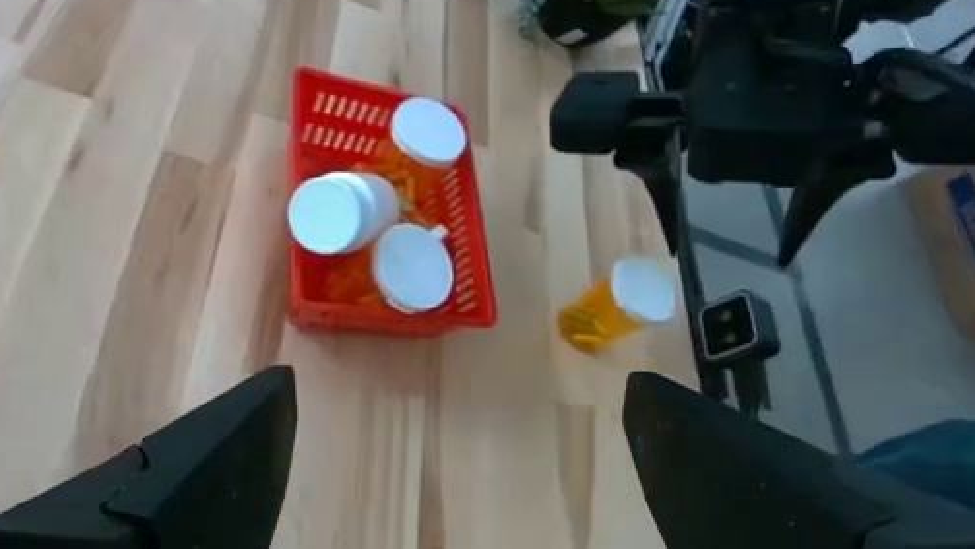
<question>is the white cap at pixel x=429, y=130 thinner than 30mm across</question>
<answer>No.</answer>
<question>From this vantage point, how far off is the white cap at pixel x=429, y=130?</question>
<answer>The camera is 36.4cm from the white cap at pixel x=429, y=130.</answer>
